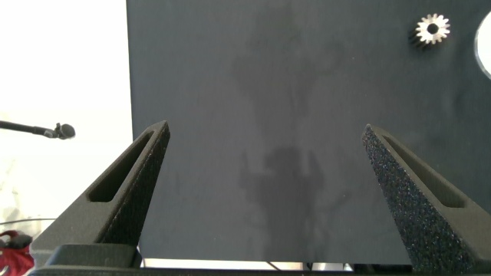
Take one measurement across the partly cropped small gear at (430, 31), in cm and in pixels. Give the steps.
Actual size ≈ 3.9 cm
Edges: (418, 23), (442, 39)
Apparent size = √((442 - 418)² + (39 - 23)²) = 29 px
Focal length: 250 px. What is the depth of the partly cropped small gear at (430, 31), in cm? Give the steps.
Depth = focal length × actual size / apparent size = 250 × 3.9 / 29 = 33.6 cm
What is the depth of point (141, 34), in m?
0.44
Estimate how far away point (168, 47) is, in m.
0.44
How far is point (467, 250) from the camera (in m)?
0.07
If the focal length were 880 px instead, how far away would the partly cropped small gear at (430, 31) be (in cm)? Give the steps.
Depth = focal length × actual size / apparent size = 880 × 3.9 / 29 = 118.3 cm
